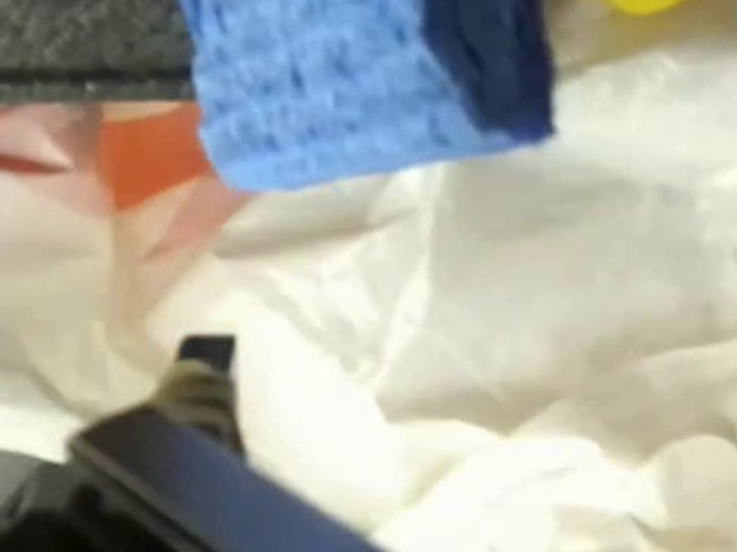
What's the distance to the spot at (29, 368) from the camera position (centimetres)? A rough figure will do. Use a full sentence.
In this image, the depth of the spot at (29, 368) is roughly 25cm.

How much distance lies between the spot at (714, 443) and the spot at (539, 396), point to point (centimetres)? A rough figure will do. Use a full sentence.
The vector from the spot at (714, 443) to the spot at (539, 396) has a length of 4cm.

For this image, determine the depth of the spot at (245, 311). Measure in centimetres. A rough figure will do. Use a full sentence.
Looking through the camera, the spot at (245, 311) is about 27cm away.

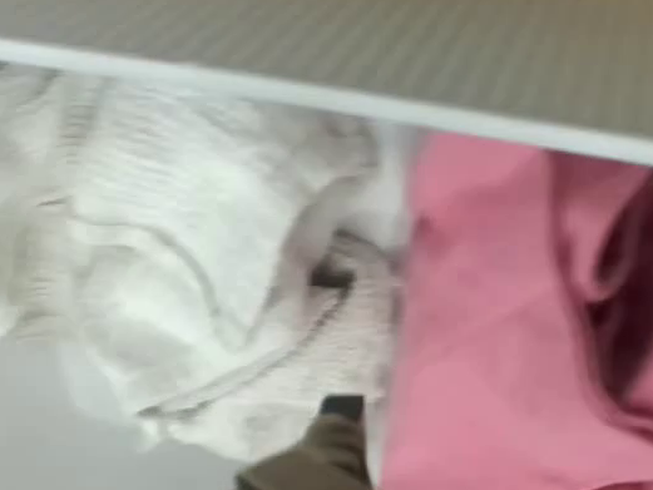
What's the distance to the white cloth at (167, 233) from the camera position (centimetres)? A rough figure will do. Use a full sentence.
In this image, the depth of the white cloth at (167, 233) is roughly 34cm.

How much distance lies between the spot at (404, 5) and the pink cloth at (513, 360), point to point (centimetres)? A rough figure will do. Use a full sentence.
The vector from the spot at (404, 5) to the pink cloth at (513, 360) has a length of 10cm.

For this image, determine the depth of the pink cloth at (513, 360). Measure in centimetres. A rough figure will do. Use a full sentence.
Looking through the camera, the pink cloth at (513, 360) is about 27cm away.

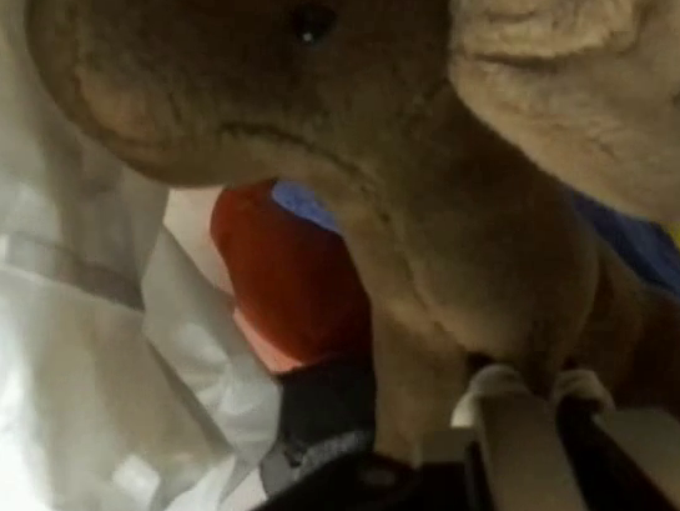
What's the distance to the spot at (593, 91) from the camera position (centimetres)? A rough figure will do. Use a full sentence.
In this image, the depth of the spot at (593, 91) is roughly 13cm.

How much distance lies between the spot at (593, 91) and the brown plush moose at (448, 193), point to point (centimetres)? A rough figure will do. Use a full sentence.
The vector from the spot at (593, 91) to the brown plush moose at (448, 193) has a length of 3cm.

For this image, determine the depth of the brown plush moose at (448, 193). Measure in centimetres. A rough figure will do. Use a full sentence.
Looking through the camera, the brown plush moose at (448, 193) is about 14cm away.

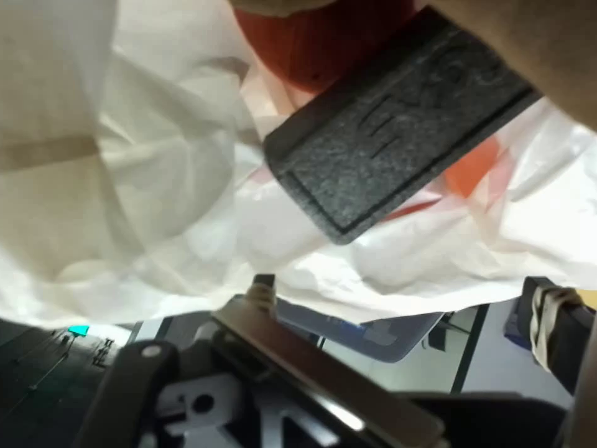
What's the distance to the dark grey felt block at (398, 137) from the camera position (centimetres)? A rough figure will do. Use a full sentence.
In this image, the depth of the dark grey felt block at (398, 137) is roughly 17cm.

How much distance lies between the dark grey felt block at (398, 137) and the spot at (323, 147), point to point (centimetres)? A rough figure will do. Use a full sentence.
The vector from the dark grey felt block at (398, 137) to the spot at (323, 147) has a length of 3cm.

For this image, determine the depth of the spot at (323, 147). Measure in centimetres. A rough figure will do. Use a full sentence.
Looking through the camera, the spot at (323, 147) is about 17cm away.

